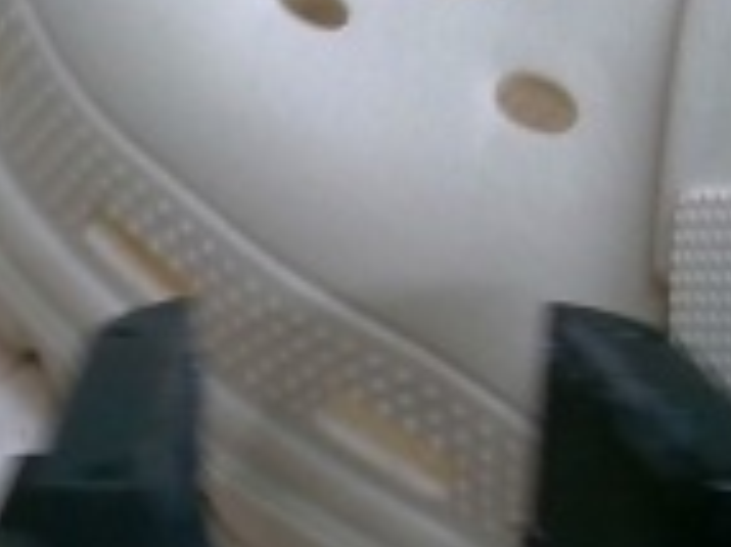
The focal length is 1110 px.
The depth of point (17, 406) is 15.5 centimeters.
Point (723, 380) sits 9.0 centimeters from the camera.
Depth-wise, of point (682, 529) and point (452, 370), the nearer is point (682, 529).
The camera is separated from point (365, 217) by 10.2 centimeters.
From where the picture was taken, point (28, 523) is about 7.3 centimeters away.
